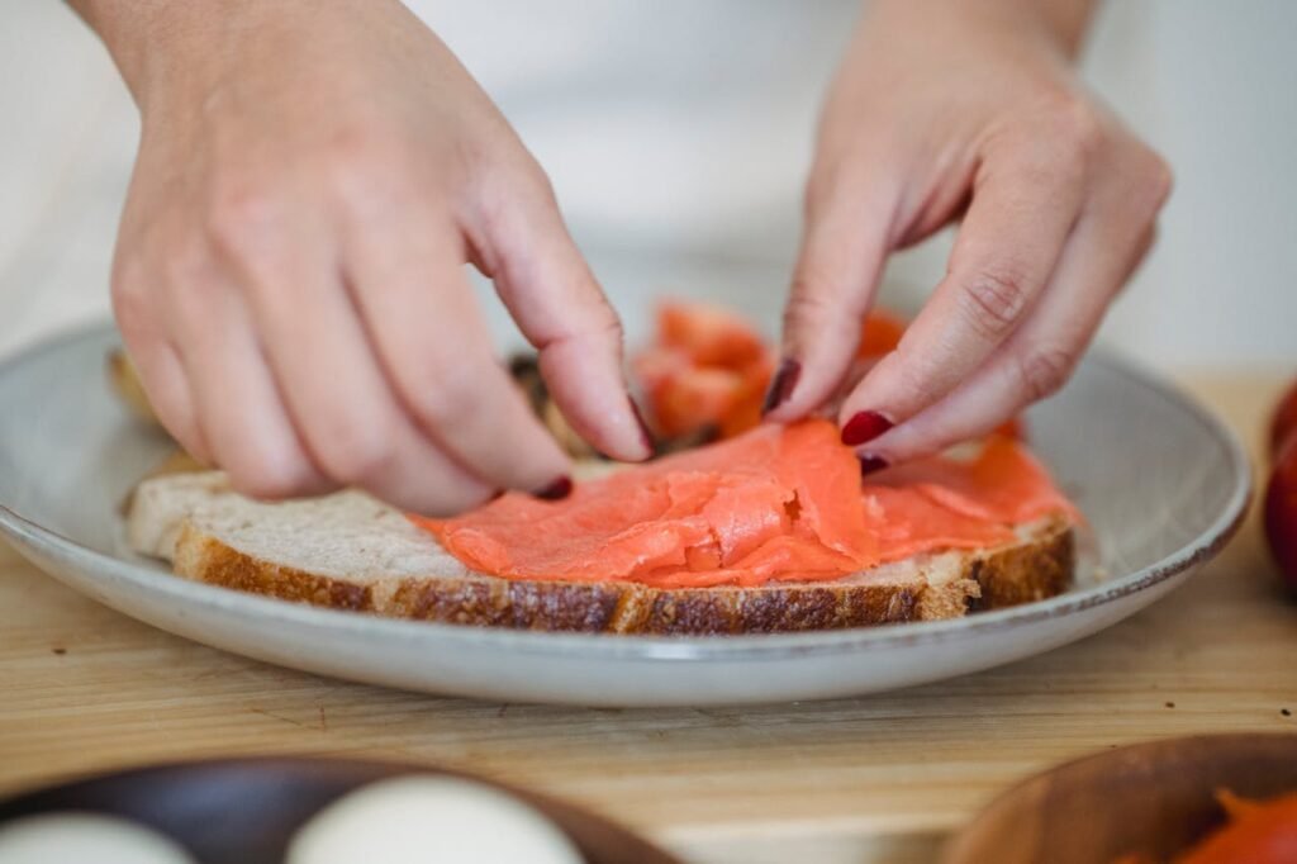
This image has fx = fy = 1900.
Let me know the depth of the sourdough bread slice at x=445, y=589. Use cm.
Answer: About 31.9 centimetres from the camera.
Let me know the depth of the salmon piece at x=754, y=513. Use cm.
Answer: About 33.2 centimetres from the camera.
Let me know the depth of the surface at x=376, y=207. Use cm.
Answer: About 26.8 centimetres from the camera.
